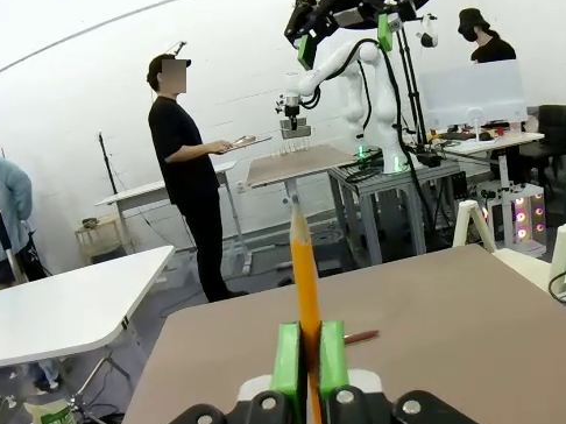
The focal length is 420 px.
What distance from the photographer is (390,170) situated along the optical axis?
2296 millimetres

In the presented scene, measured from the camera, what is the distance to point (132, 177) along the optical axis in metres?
4.158

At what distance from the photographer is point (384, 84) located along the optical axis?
7.321 feet

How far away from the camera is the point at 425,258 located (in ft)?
2.456

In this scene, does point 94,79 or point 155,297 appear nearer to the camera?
point 155,297

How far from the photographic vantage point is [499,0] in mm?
3540

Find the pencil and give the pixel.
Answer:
(305, 285)

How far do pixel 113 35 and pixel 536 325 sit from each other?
444.8 cm

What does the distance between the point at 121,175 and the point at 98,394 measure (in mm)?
2506

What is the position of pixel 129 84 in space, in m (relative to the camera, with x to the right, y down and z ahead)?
(-1.557, -1.299, 3.972)

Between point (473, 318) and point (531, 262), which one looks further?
point (531, 262)

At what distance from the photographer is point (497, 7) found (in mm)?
3598

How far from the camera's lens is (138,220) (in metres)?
4.140

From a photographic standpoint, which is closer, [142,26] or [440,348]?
[440,348]

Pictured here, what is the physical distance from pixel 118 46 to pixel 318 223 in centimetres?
274.6

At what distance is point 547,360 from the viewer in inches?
15.27

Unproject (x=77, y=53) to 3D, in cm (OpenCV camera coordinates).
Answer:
(-216.9, -168.4, 387.5)

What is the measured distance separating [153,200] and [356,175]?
183.4cm
